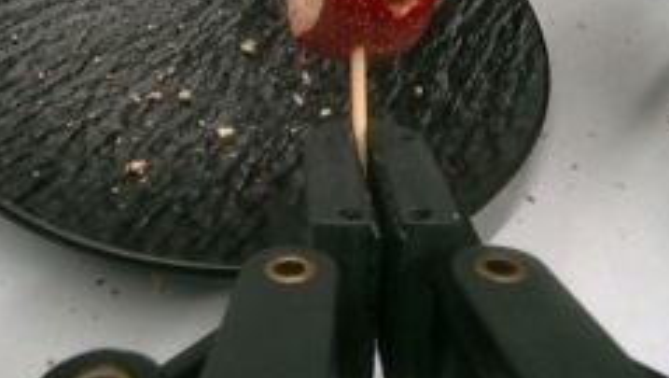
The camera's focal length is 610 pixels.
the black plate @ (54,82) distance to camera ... 171 mm
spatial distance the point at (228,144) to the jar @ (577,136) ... no jar in view
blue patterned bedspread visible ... NO
